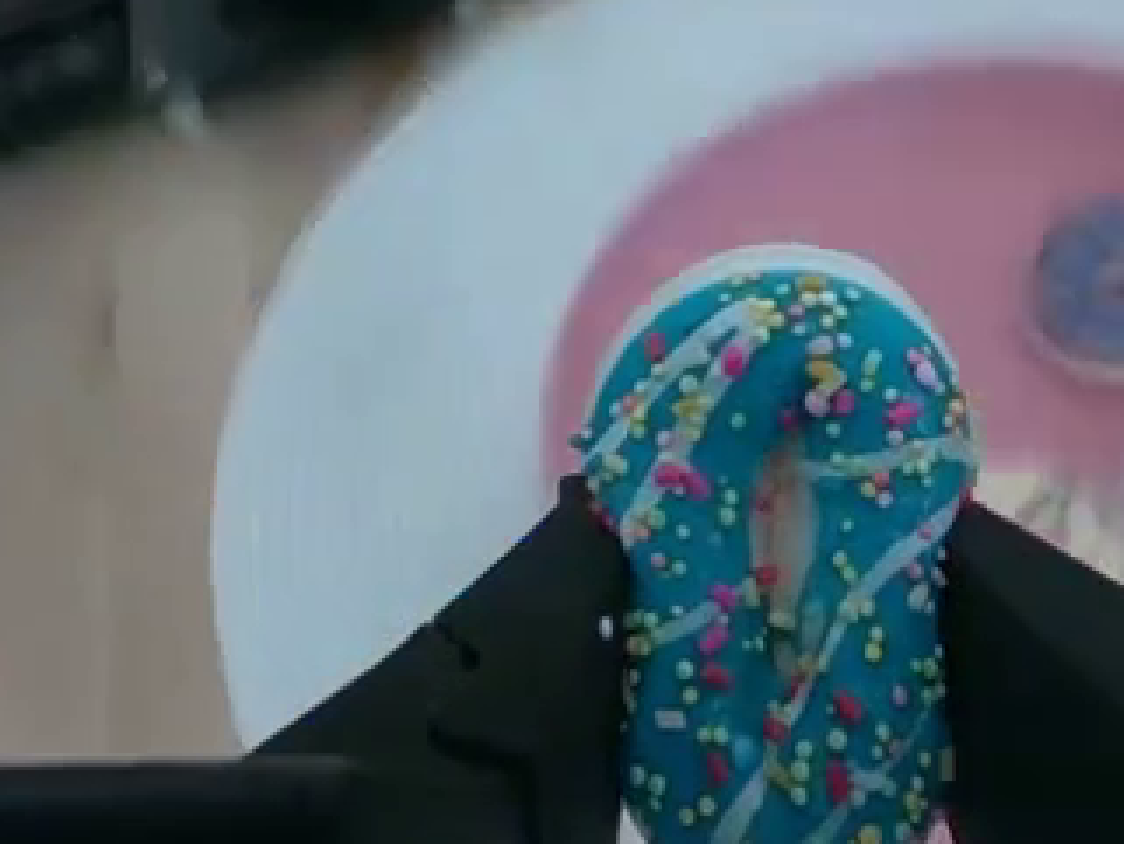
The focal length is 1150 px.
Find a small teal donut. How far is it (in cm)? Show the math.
Location: (779, 369)
Opposite edges: (632, 596), (944, 552)
Size in the image = √((944 − 632)² + (596 − 552)²) = 315 px
Physical size ≈ 2.5 cm
Depth = focal length × physical size / size in the image = 1150 × 2.5 / 315 = 9.1 cm
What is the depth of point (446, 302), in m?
0.31
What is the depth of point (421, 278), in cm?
31.6
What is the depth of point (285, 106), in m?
0.37
